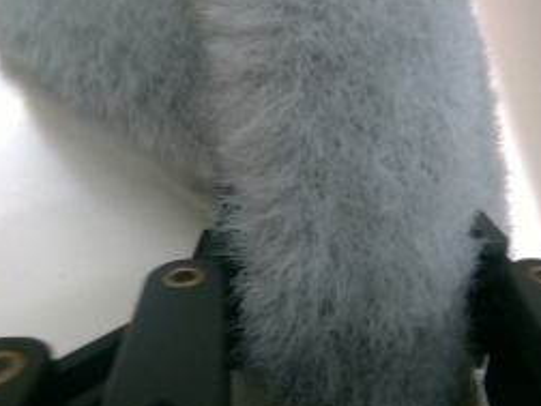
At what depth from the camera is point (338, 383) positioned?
0.240 feet

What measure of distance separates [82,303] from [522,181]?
168mm

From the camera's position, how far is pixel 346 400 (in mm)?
73

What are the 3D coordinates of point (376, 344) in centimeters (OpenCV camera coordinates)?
(1.7, 2.3, 7.3)

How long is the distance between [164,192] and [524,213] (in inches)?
5.56

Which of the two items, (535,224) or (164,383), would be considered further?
(535,224)

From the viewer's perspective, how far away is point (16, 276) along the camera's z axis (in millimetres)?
129

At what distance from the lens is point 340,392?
0.240 ft

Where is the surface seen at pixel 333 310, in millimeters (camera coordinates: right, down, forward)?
(10, 17, 73)

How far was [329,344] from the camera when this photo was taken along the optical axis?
7.3 centimetres

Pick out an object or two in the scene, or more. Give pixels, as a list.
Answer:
- mitten (357, 170)

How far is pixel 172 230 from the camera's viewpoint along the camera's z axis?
0.435ft

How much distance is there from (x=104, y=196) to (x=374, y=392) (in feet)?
0.314

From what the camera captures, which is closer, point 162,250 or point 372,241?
point 372,241

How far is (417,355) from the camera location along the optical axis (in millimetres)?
74

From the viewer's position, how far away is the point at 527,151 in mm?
187

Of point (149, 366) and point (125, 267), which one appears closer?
point (149, 366)
